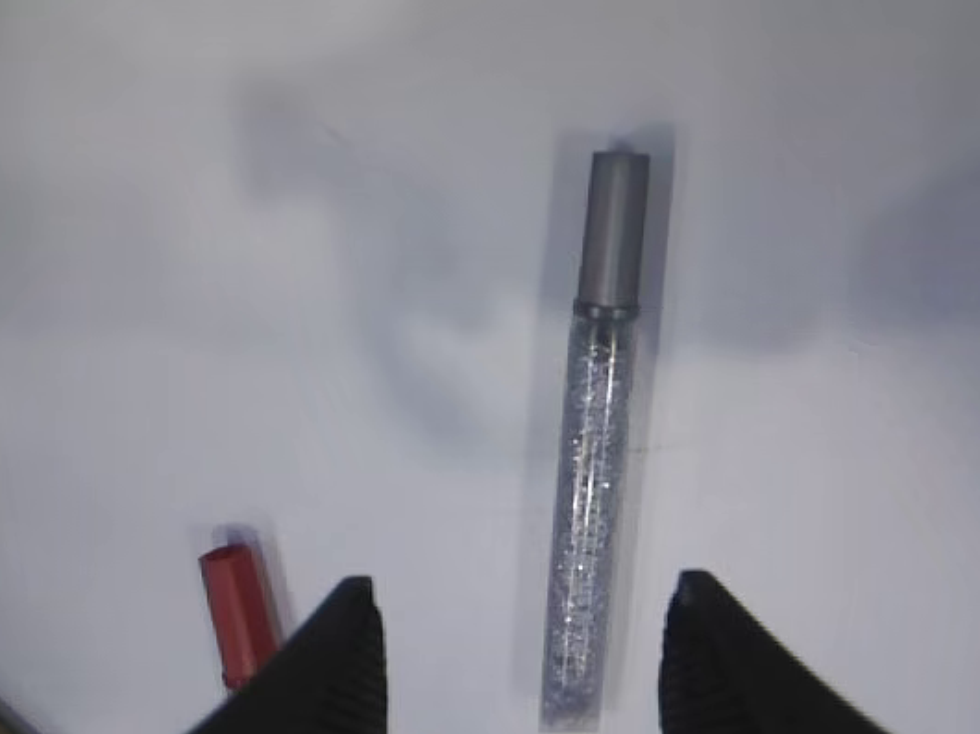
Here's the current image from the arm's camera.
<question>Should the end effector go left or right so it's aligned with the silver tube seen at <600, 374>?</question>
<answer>Right.</answer>
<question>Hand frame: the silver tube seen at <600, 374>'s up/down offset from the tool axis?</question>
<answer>Up: 0.2 centimeters.</answer>
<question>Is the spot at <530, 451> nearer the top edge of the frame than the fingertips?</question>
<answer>Yes.</answer>
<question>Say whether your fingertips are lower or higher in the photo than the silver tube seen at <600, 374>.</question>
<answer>Lower.</answer>
